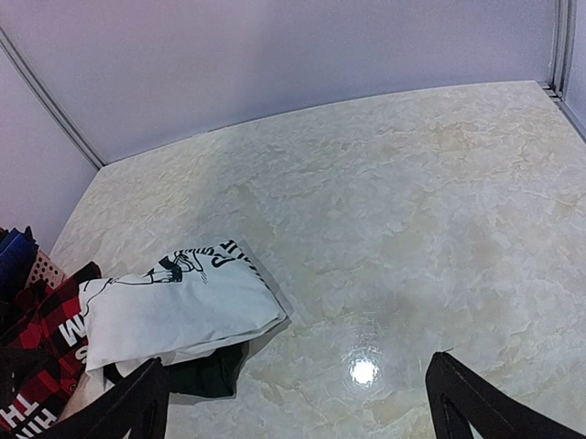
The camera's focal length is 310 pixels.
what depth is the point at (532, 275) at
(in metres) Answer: The camera is 0.254 m from the point at (532, 275).
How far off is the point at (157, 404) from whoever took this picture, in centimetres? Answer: Somewhere near 8.2 cm.
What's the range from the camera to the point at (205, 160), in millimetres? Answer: Roughly 588 mm.
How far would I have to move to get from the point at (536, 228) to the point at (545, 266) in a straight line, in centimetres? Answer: Around 5.0 cm.
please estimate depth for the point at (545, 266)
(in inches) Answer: The point at (545, 266) sits about 10.0 in away.
